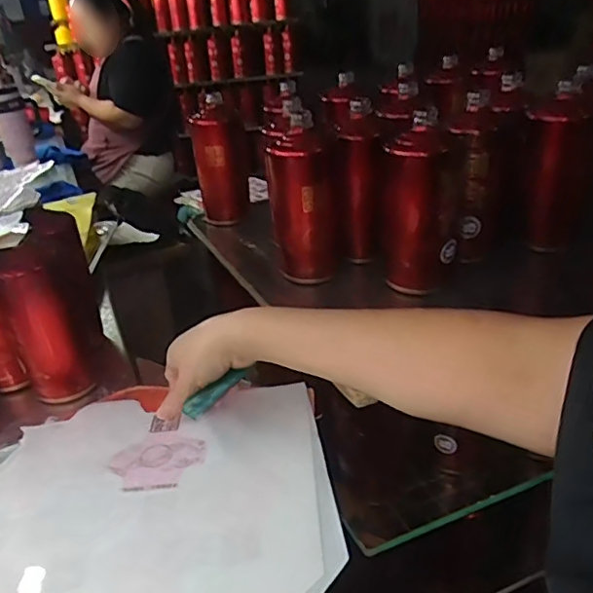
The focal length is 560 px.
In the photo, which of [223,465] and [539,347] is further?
[223,465]

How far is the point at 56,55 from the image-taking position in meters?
2.193

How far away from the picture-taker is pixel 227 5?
2218 millimetres

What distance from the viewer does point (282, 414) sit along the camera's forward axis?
54.7 centimetres

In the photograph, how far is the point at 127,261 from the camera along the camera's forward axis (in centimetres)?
168.9

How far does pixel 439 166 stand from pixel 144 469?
1.381ft

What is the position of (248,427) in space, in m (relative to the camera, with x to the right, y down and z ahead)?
(-0.046, 0.126, 0.530)

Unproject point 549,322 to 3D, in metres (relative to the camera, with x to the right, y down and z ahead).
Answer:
(0.162, 0.018, 0.370)

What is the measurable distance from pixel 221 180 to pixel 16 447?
509 mm

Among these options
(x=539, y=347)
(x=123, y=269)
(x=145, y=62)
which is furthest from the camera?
(x=145, y=62)

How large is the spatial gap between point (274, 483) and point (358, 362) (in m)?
0.134

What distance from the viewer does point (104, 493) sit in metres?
0.469

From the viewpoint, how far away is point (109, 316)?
77.2cm

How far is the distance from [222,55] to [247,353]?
2.119m

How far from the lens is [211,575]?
0.387 m

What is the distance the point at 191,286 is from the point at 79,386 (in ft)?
3.948

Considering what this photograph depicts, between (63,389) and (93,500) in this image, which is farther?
(63,389)

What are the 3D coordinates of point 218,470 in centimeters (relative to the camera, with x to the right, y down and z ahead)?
(-6.9, 15.3, 48.2)

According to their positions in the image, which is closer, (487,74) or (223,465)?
(223,465)

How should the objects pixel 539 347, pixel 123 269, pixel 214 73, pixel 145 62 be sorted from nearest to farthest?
pixel 539 347
pixel 123 269
pixel 145 62
pixel 214 73

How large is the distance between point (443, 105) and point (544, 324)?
73.3cm

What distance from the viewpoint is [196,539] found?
41.8 cm

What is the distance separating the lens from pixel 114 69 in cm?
179.3
